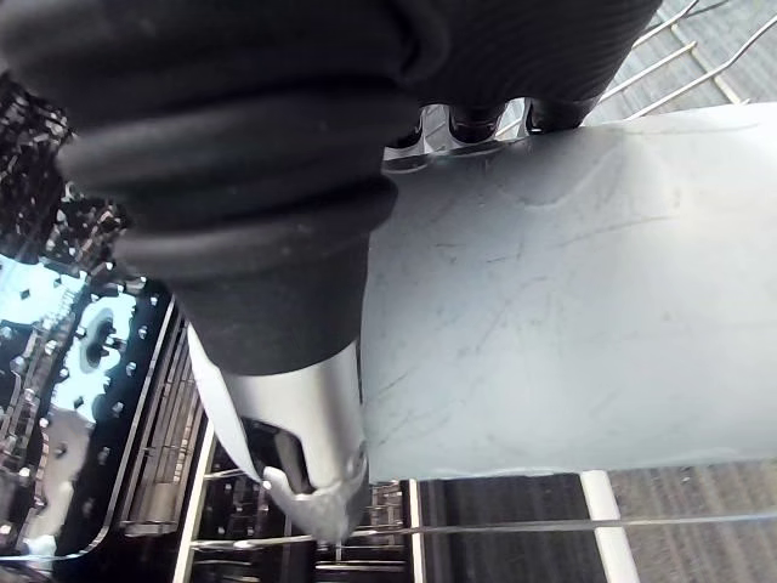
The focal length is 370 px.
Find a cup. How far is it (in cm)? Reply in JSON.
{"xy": [583, 305], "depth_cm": 8.0}
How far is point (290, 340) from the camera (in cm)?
6.1
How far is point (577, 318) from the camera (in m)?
0.080
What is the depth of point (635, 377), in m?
0.080
